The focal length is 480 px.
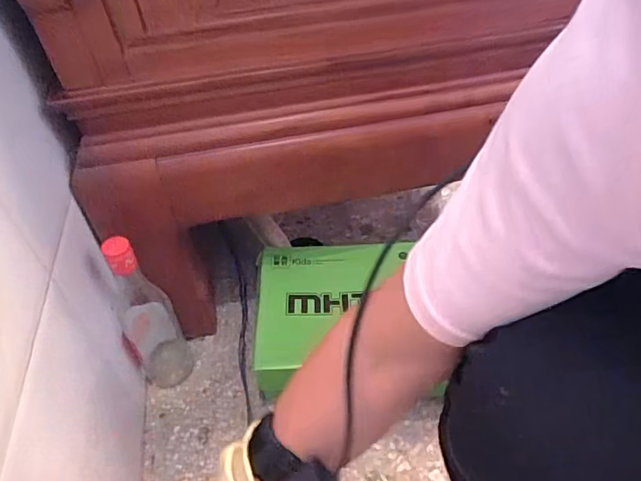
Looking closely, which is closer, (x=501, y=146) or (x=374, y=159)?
(x=501, y=146)

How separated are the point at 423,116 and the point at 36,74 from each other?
0.399 m

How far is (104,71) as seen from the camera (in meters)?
0.465

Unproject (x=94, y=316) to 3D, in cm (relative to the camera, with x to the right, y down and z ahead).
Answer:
(-25.6, 8.6, 54.7)

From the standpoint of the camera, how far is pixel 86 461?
0.477 metres

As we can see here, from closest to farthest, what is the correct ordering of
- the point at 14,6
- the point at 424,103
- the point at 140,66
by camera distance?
the point at 14,6, the point at 140,66, the point at 424,103

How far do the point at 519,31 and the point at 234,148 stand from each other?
33.4 cm

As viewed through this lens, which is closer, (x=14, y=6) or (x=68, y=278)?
(x=14, y=6)

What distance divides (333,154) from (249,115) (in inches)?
4.22

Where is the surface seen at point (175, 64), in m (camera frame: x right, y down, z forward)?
(-0.143, -0.173, 0.475)

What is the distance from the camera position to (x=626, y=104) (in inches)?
6.14

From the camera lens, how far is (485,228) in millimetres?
221

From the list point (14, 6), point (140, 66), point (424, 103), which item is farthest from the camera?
point (424, 103)

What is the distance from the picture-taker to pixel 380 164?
58.2 centimetres

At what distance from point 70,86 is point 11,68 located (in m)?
0.050

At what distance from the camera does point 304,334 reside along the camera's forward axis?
24.65 inches

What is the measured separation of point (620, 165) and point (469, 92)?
16.93 inches

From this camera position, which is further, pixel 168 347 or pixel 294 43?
pixel 168 347

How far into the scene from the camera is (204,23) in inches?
17.98

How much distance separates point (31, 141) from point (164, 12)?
183mm

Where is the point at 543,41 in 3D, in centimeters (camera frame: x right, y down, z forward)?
(24.6, -21.9, 53.2)

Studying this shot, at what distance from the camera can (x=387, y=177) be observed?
0.593 metres

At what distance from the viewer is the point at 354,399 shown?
33.2 cm
